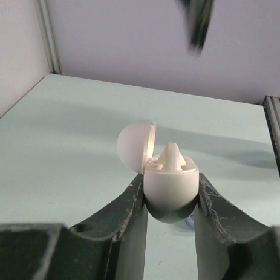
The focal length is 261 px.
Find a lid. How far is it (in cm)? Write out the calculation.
Pixel: (136, 144)
Endpoints: (117, 143), (153, 148)
Span in pixels = sqrt((153 - 117)**2 + (148 - 143)**2) = 36 px
Physical span ~ 1.7 cm
Depth = focal length * physical span / span in pixels = 261 * 1.7 / 36 = 12.3 cm
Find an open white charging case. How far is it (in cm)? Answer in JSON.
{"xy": [172, 184], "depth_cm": 10.3}
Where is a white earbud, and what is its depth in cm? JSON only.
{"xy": [170, 158], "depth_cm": 10.8}
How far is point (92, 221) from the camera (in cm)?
8.1
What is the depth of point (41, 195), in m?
0.498
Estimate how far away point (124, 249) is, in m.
0.068
